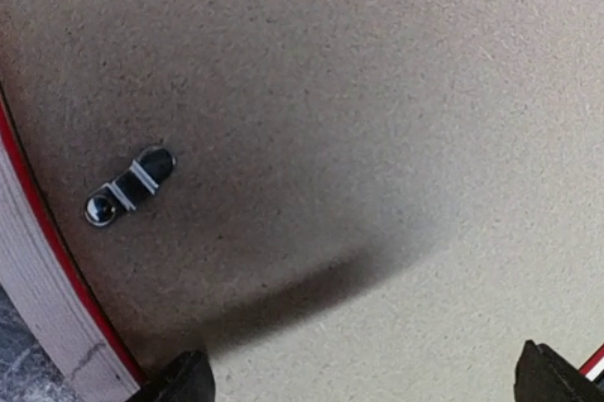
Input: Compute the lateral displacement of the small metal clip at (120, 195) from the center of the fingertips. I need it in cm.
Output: Left: 5.2 centimetres.
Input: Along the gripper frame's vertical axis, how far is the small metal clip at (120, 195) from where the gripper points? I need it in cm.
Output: Up: 4.4 centimetres.
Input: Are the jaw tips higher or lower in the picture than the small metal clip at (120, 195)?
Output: Lower.
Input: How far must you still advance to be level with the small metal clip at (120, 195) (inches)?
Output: Around 0.3 inches.
